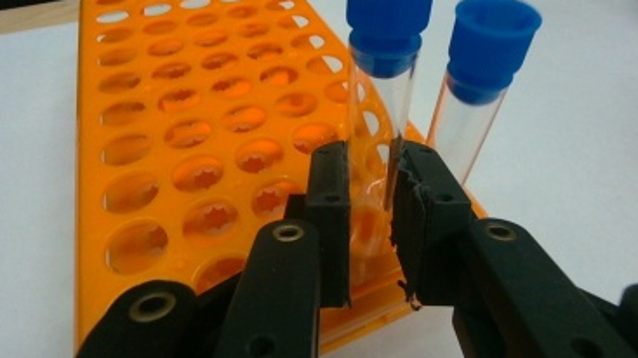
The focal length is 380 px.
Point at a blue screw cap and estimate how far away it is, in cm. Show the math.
Location: (498, 21)
Edge pixels: (452, 33), (520, 64)
Apparent size = √((520 - 452)² + (64 - 33)²) = 75 px
Physical size ≈ 1.5 cm
Depth = focal length × physical size / apparent size = 380 × 1.5 / 75 = 7.6 cm
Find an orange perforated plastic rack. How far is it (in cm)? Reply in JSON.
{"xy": [214, 92], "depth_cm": 16.9}
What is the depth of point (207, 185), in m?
0.135
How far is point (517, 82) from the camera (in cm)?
25.4
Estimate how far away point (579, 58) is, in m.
0.275
